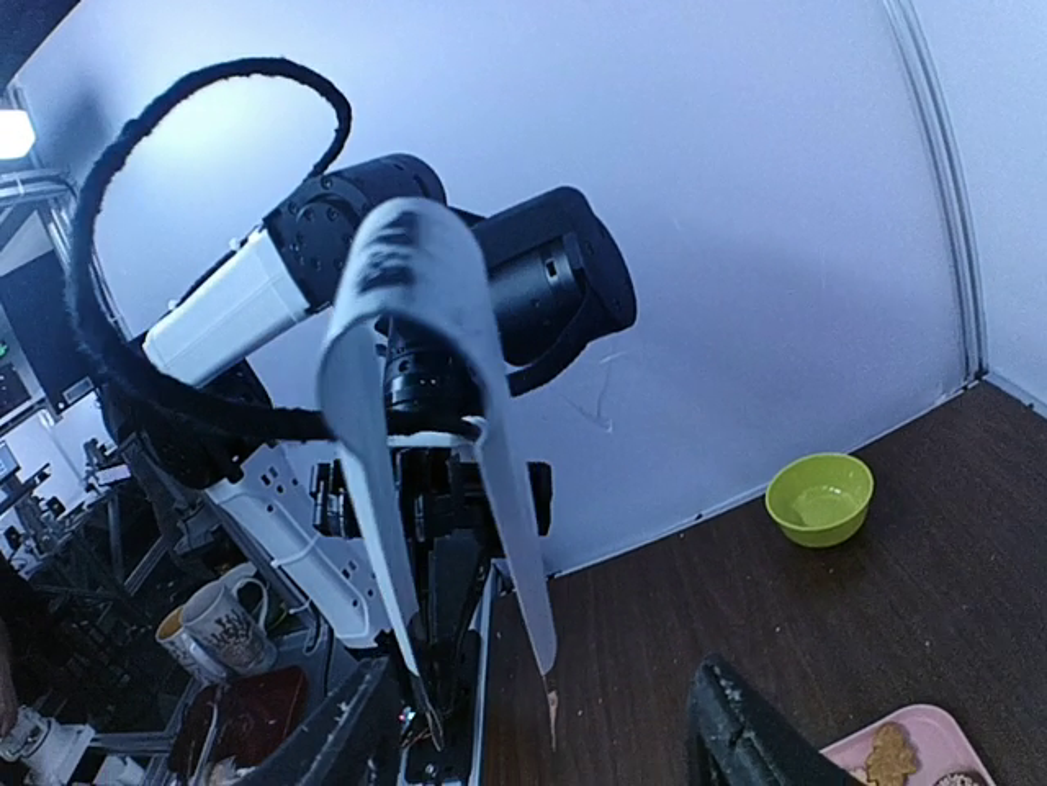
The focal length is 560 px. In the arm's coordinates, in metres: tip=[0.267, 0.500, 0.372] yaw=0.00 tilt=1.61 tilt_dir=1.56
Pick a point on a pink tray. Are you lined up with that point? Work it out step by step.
Pink tray: at (933, 729)
Going straight down, the gripper lands: below the image
Gap right in the image ≈ 0.165 m
Gap up in the image ≈ 0.104 m
Image right, in the arm's axes = (cos(yaw), sin(yaw)) = (cos(0.00), sin(0.00)) = (1.000, 0.000)
Image up, in the arm's axes = (-sin(yaw), cos(yaw)) = (0.000, 1.000)
Move = gap right × image right + gap up × image up = 0.165 × (1.000, 0.000) + 0.104 × (0.000, 1.000) = (0.165, 0.104) m
Target = tip + move = (0.267, 0.500) + (0.165, 0.104) = (0.432, 0.604) m
Distance to move = √(0.165² + 0.104²) = 0.195 m
Lined up (within 0.02 m)? 0.195 ≥ 0.02, so no
